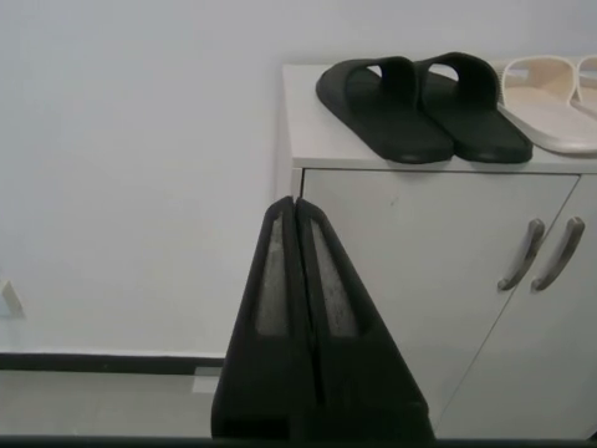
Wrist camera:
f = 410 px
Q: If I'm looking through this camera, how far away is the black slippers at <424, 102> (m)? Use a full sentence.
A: The picture puts the black slippers at <424, 102> at a depth of 0.381 m.
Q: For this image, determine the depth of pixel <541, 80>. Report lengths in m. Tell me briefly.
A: Along the camera's viewing axis, pixel <541, 80> is 0.432 m out.
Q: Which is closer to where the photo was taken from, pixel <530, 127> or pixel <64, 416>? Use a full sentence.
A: When pixel <530, 127> and pixel <64, 416> are compared by distance to the camera, the closer is pixel <530, 127>.
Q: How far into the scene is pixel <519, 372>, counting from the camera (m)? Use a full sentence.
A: By my estimate, pixel <519, 372> is 0.517 m from the camera.
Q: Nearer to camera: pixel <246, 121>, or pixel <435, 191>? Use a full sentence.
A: Looking at pixel <246, 121> and pixel <435, 191>, what sits nearer the lens is pixel <435, 191>.
